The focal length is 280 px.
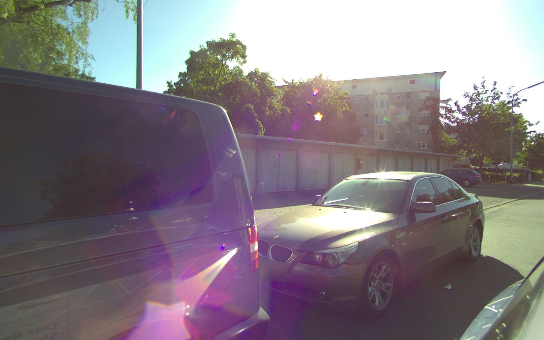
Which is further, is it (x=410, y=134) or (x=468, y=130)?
(x=410, y=134)

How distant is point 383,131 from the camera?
53579 mm

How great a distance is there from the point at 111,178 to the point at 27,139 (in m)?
0.36

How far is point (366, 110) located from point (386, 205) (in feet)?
155

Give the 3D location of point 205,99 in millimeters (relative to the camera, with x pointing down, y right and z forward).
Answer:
(-410, -399, 1780)

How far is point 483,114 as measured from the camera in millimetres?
29264

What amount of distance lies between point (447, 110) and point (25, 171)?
1648 inches

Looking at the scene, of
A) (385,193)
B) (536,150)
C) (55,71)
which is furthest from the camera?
(536,150)

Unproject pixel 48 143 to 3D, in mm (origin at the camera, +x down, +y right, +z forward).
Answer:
(-101, -990, 1266)

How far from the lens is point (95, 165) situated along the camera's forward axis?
4.40ft

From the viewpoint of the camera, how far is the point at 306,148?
16265mm

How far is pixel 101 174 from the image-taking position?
1354 mm

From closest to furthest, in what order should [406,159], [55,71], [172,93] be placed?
[55,71] < [172,93] < [406,159]

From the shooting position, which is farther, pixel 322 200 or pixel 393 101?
pixel 393 101

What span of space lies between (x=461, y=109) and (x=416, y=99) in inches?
504

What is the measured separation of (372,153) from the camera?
67.9 feet

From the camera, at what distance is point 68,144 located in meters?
1.28

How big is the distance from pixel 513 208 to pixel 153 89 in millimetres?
13385

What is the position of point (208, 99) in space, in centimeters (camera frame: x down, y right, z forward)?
(-42, -39, 184)

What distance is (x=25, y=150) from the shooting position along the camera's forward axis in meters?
1.13

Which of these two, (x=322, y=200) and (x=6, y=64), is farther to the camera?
(x=322, y=200)

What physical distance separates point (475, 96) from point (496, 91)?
7.41 ft

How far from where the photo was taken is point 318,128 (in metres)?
28.9
